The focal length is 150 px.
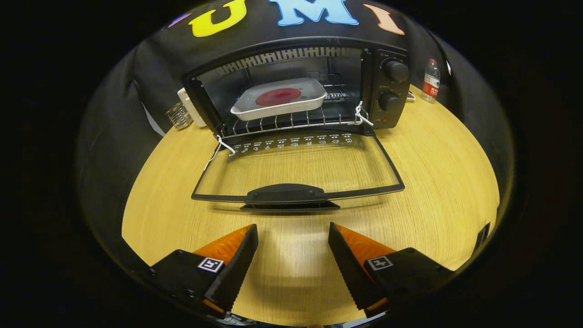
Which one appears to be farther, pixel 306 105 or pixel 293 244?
pixel 306 105

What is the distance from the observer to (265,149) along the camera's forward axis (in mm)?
253

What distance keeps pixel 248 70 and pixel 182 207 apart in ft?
1.299

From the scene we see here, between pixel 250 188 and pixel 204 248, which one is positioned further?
pixel 250 188

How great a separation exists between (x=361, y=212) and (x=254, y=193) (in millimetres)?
128

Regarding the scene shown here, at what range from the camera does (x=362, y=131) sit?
7.51 inches

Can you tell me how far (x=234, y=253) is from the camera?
86 mm

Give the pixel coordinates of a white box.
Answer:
[191, 107]

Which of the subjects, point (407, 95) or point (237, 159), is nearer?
point (407, 95)

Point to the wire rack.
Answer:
[282,124]

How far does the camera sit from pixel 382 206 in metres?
0.162

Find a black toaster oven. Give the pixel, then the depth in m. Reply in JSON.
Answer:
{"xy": [387, 86], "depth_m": 0.149}

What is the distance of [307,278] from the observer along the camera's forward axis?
0.403ft

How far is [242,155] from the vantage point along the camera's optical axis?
0.835 ft

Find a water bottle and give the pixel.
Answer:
(431, 79)

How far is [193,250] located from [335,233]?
20.7 centimetres

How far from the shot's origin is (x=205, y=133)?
1.132 ft

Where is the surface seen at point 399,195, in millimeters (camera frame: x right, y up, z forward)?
(141, -39, 165)

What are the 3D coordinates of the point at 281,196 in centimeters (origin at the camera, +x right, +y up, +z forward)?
(-1.4, -2.9, 14.4)

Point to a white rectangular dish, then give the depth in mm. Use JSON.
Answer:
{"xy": [280, 98], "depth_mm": 217}

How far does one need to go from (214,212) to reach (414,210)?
28.5 cm

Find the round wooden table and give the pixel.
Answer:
(437, 182)

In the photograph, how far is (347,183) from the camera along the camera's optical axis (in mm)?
191
